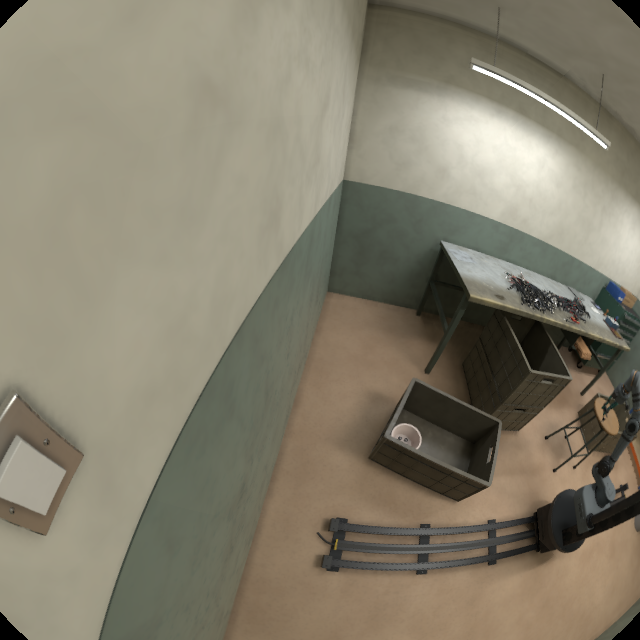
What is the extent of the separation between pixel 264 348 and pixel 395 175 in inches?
70.20

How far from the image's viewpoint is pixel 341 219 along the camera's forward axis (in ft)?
6.845

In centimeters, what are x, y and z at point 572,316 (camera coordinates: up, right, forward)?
(2.8, 199.0, 137.2)

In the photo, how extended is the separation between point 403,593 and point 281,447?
3.531 ft

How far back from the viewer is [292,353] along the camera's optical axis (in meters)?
1.165

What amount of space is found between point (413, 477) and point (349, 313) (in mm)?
1496

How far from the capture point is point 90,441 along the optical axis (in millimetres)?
143

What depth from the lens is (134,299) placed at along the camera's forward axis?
0.193m

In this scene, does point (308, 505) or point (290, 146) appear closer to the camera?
point (290, 146)

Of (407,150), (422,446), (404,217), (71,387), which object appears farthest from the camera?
(404,217)

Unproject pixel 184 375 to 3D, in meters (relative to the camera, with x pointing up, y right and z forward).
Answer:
(-0.072, -0.176, 0.303)

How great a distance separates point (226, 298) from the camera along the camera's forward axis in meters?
0.395

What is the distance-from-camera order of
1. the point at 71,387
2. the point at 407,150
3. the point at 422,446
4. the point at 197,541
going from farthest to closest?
1. the point at 407,150
2. the point at 422,446
3. the point at 197,541
4. the point at 71,387

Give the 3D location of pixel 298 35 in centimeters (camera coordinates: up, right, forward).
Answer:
(58.4, -4.4, 30.3)

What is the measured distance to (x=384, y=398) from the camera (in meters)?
1.674

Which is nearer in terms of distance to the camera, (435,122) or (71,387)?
(71,387)

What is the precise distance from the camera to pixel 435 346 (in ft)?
6.959

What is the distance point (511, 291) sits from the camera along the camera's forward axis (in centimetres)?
146.6

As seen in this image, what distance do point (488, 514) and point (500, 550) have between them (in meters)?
0.268

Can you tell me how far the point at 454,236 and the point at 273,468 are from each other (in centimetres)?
218.9

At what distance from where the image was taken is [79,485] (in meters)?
0.120

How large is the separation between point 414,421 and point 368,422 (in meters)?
0.301

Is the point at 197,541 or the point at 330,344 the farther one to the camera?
the point at 330,344
